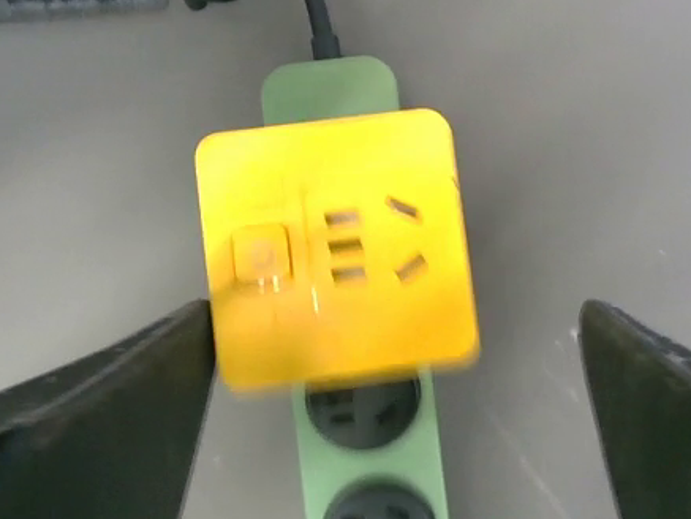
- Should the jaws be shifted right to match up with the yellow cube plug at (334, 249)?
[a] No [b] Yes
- [a]
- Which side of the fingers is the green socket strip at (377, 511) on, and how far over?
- 9 mm to the left
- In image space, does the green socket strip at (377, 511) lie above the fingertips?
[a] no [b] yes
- [a]
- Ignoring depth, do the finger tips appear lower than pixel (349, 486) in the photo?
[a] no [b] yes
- [a]
